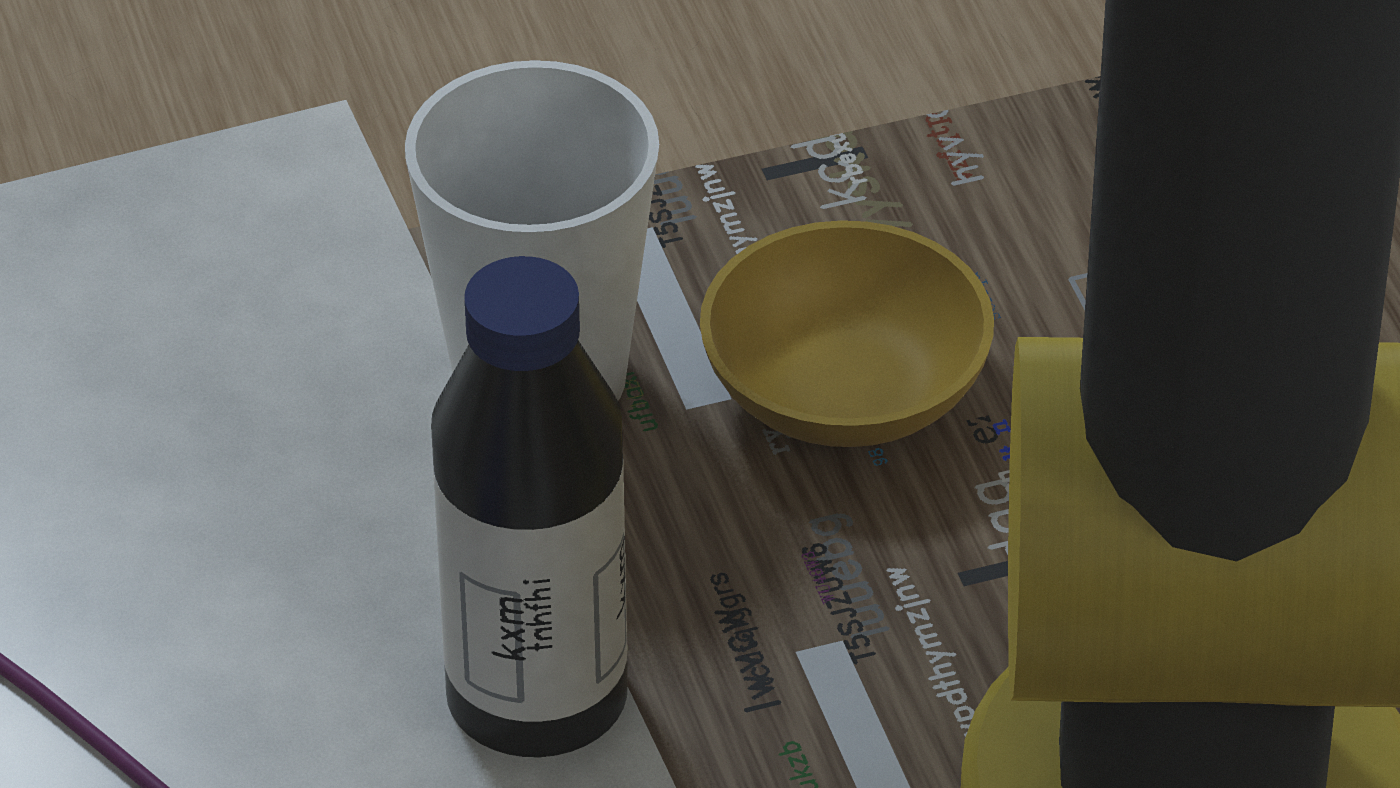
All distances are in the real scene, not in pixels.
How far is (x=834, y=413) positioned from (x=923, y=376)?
31 mm

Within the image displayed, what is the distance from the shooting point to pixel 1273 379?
4.437ft

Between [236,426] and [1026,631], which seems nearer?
[1026,631]

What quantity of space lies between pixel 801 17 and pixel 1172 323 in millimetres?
1430

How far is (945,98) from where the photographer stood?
2720 mm

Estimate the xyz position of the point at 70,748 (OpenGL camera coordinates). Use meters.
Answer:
(-0.175, -0.099, -1.564)

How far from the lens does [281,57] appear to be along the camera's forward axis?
2.74 meters

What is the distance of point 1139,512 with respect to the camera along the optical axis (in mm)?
1401

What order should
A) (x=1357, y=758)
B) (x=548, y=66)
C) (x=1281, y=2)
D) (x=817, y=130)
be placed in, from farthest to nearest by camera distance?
(x=817, y=130) → (x=548, y=66) → (x=1357, y=758) → (x=1281, y=2)

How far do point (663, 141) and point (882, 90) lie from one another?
0.11 m

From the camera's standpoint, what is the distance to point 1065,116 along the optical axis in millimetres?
1751

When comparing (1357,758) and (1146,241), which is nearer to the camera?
(1146,241)

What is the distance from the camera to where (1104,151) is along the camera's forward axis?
1331 millimetres

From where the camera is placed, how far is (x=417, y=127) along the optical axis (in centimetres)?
160.7

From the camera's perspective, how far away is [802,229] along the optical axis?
1674mm

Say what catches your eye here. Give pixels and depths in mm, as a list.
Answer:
- bottle (530, 520): 1494 mm
- cup (534, 175): 1648 mm

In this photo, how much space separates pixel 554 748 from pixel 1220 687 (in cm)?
21.8

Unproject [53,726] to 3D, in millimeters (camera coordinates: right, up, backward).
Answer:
(-181, -93, -1570)
